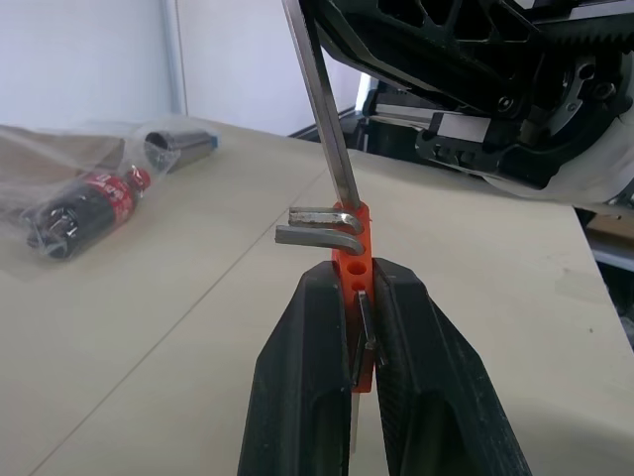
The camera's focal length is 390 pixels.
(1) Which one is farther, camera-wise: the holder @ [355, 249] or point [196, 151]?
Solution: It would be point [196, 151].
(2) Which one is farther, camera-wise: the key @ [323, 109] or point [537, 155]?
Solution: It would be point [537, 155].
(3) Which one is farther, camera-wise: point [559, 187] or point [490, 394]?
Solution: It would be point [559, 187].
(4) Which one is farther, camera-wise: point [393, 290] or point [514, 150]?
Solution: It would be point [514, 150].
